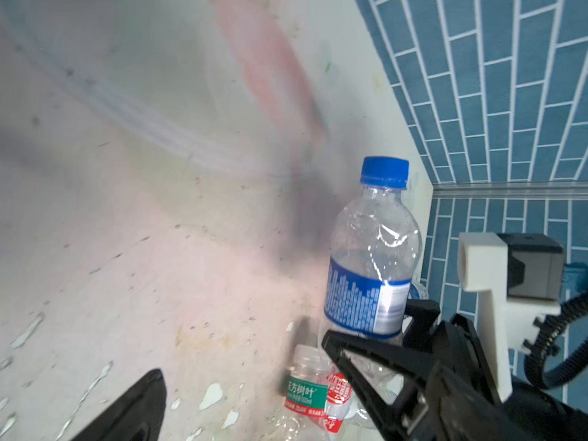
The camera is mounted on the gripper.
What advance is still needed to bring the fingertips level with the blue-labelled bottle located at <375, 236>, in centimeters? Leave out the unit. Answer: 9.4
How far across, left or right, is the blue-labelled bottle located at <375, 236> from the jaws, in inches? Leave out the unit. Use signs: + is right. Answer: +2.2
